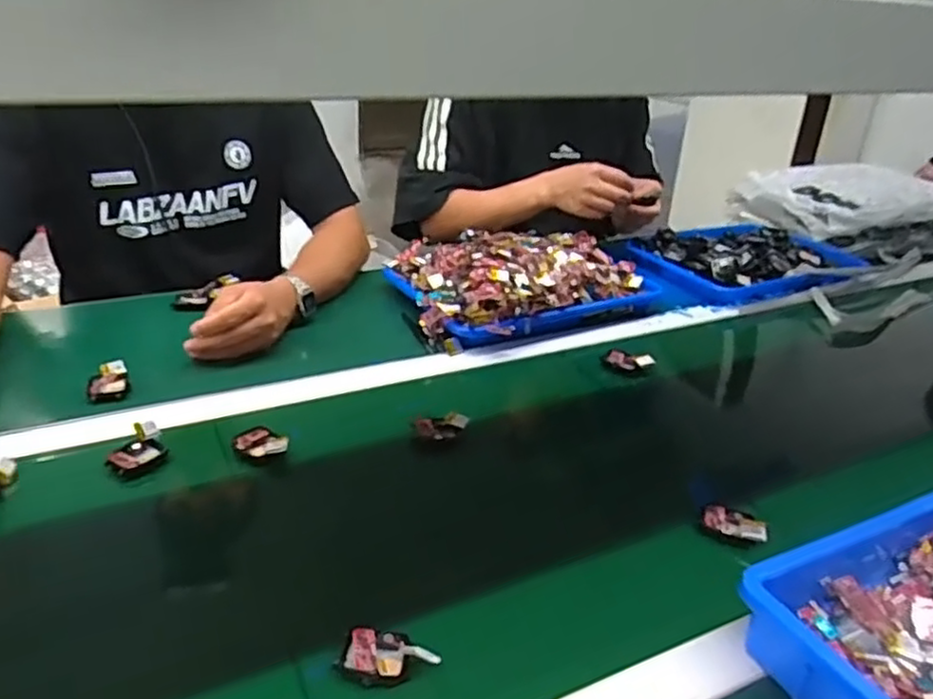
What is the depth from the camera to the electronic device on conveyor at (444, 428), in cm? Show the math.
Edge pixels: (413, 430), (469, 421)
Physical size across the line of sight ~ 5.6 cm
Apparent size = sqrt((469 - 413)**2 + (430 - 421)**2) = 57 px
Focal length ~ 710 px
Distance from the camera = focal length * physical size / apparent size = 710 * 5.6 / 57 = 69.8 cm
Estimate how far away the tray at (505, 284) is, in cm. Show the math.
Edge pixels: (384, 270), (660, 292)
Physical size across the line of sight ~ 37.8 cm
Apparent size = sqrt((660 - 384)**2 + (292 - 270)**2) = 277 px
Distance from the camera = focal length * physical size / apparent size = 710 * 37.8 / 277 = 96.9 cm
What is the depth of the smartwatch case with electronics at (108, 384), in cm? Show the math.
Edge pixels: (108, 361), (108, 402)
Physical size across the line of sight ~ 4.2 cm
Apparent size = 402 - 361 = 41 px
Distance from the camera = focal length * physical size / apparent size = 710 * 4.2 / 41 = 72.7 cm
